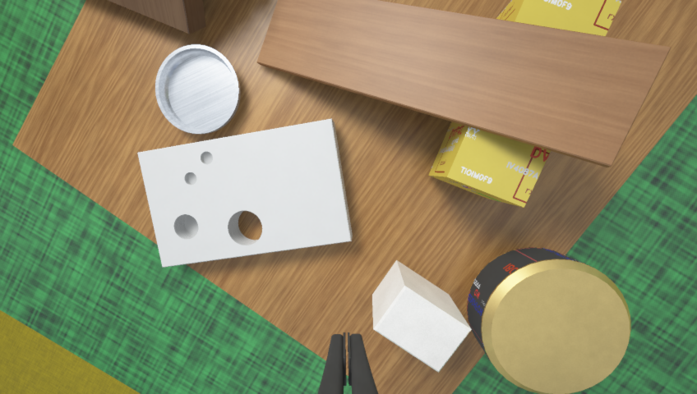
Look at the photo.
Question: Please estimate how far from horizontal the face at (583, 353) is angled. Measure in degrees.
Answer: 0

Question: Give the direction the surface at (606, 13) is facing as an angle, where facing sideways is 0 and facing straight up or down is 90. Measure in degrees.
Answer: 90

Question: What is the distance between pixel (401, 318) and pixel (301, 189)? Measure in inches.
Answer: 3.9

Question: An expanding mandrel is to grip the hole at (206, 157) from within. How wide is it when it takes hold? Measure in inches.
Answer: 0.3

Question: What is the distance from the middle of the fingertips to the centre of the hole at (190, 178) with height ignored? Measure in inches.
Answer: 5.2

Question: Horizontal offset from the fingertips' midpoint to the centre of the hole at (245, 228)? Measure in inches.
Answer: 3.3

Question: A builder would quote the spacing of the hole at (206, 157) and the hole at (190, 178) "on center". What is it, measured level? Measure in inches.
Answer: 0.7

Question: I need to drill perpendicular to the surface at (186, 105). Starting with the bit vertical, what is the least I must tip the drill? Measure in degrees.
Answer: 0

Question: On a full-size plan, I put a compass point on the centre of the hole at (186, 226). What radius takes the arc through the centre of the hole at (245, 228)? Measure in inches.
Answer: 1.6

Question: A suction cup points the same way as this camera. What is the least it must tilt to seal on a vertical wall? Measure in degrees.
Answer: 83

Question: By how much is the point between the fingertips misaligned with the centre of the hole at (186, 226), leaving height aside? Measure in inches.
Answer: 4.8

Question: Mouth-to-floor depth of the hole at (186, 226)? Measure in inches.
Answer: 0.5

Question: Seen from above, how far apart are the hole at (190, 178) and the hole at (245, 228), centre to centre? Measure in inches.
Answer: 1.9

